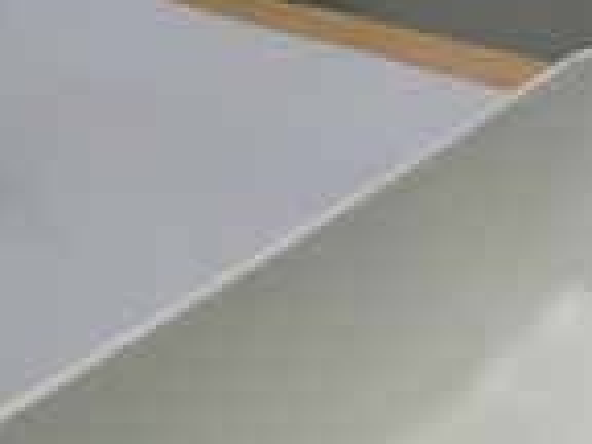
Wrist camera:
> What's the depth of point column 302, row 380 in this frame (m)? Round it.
It's about 0.22 m away.
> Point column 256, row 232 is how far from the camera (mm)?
388 mm.
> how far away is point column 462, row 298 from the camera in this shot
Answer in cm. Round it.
Somewhere near 27 cm.
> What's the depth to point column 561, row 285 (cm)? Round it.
Its depth is about 32 cm.
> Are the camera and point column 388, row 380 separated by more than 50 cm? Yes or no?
no
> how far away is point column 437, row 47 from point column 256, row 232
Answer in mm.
roughly 278 mm
